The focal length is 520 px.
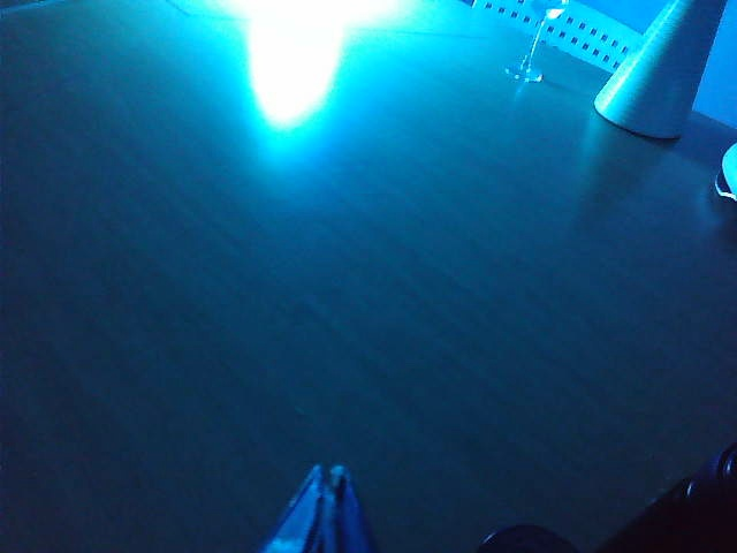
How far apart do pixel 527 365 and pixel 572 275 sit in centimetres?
16.8

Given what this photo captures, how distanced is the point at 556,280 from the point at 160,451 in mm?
454

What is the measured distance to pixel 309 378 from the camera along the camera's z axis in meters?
0.462

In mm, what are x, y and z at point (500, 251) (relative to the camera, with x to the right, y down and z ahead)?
(149, -32, 639)

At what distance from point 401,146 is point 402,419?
459 mm

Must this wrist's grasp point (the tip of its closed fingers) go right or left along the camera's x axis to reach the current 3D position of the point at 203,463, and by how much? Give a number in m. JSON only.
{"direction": "left", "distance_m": 0.122}

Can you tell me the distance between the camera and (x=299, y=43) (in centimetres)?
98.7

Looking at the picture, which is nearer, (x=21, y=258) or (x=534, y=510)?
(x=534, y=510)

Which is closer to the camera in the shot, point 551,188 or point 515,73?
point 551,188

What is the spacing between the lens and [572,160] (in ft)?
2.749

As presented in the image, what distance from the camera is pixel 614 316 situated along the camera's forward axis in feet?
1.932

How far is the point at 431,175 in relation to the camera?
0.737 m

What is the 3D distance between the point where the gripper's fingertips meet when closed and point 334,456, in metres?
0.336

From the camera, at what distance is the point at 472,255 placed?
0.624 meters

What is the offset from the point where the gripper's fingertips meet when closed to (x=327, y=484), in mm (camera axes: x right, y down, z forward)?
(-29, 119, 302)

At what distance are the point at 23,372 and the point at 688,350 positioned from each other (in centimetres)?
63.8

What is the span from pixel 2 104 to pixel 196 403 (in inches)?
21.34

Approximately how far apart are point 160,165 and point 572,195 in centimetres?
56.4

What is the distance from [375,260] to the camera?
0.588 meters

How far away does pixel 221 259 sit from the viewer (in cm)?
54.9

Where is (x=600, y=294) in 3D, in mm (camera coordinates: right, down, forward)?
(259, 19, 612)

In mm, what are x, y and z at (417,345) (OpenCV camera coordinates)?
(38, 66, 510)

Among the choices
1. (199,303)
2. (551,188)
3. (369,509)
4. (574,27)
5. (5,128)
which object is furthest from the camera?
(574,27)

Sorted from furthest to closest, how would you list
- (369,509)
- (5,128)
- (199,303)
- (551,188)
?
(551,188), (5,128), (199,303), (369,509)

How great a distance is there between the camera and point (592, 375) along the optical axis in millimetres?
521

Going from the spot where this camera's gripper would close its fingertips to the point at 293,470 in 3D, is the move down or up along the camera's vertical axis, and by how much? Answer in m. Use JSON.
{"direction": "down", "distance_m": 0.109}

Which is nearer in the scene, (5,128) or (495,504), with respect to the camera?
(495,504)
